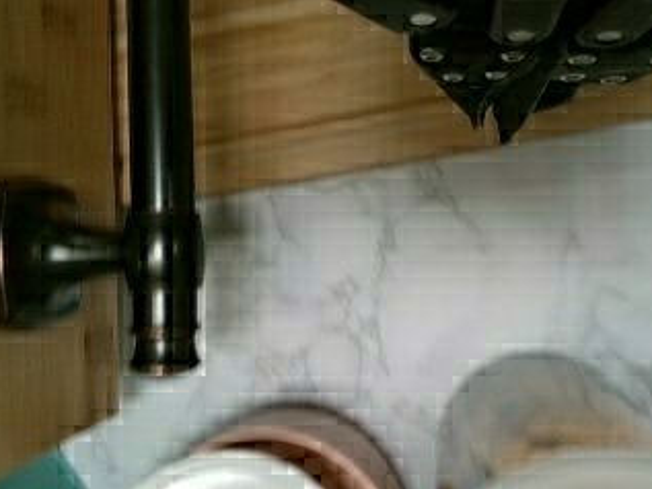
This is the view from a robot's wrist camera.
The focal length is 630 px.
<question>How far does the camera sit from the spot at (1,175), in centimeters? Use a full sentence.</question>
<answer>The spot at (1,175) sits 22.6cm from the camera.</answer>
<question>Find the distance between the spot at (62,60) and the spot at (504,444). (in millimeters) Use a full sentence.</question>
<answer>The spot at (62,60) and the spot at (504,444) sit about 220mm from each other.</answer>
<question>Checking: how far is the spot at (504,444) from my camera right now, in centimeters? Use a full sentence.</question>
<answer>Along the camera's viewing axis, the spot at (504,444) is 19.3cm out.</answer>
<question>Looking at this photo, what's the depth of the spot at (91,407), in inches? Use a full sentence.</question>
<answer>The depth of the spot at (91,407) is 11.0in.</answer>
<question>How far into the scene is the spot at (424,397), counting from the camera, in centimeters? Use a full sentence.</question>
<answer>Along the camera's viewing axis, the spot at (424,397) is 30.1cm out.</answer>
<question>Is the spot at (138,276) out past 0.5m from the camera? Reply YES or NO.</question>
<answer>NO</answer>
